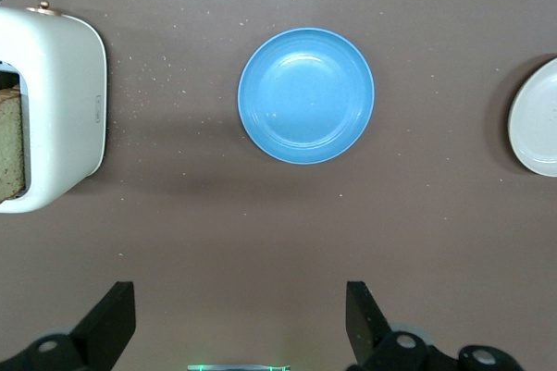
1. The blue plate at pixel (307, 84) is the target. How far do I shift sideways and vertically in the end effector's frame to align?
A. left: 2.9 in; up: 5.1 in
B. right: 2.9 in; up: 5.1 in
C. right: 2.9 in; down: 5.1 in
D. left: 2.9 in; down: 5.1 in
B
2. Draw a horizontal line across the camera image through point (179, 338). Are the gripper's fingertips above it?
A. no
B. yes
B
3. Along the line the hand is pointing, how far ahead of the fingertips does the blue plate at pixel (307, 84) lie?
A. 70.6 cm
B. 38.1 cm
B
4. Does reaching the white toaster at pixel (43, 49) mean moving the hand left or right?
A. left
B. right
A
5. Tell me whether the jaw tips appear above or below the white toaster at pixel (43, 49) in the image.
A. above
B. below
B
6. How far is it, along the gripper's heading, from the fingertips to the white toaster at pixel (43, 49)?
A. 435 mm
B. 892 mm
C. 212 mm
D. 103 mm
C
